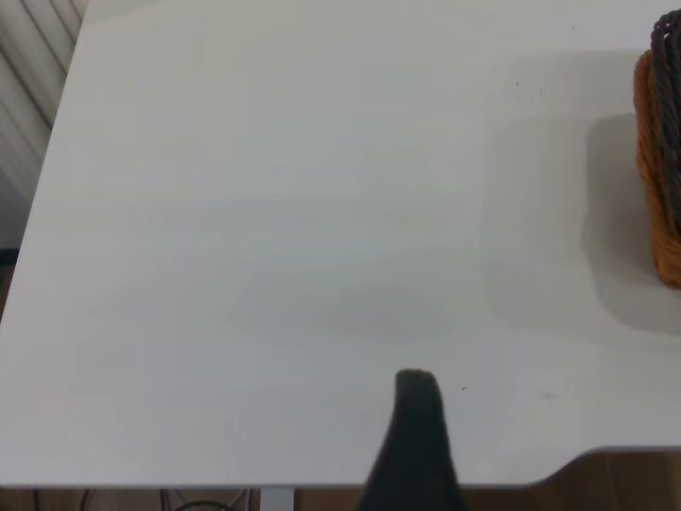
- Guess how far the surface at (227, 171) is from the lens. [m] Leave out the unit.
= 0.578
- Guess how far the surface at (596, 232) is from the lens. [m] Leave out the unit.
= 0.532
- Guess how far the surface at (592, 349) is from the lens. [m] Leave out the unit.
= 0.488
